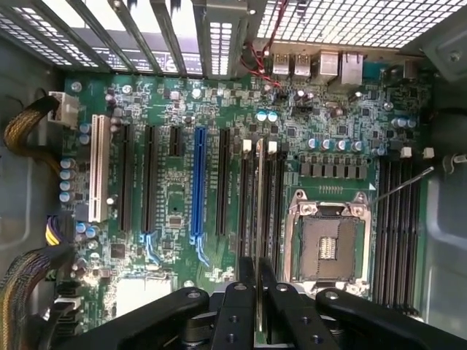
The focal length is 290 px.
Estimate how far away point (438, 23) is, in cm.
17.5
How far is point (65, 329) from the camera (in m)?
0.230
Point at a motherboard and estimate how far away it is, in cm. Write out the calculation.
Pixel: (188, 175)
Endpoints: (61, 202), (378, 190)
Size in pixels = sqrt((378 - 61)^2 + (202 - 190)^2) = 317 px
Physical size: about 27.3 cm
Distance from the camera = focal length * physical size / size in pixels = 290 * 27.3 / 317 = 25.0 cm
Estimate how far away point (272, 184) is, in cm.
24.7
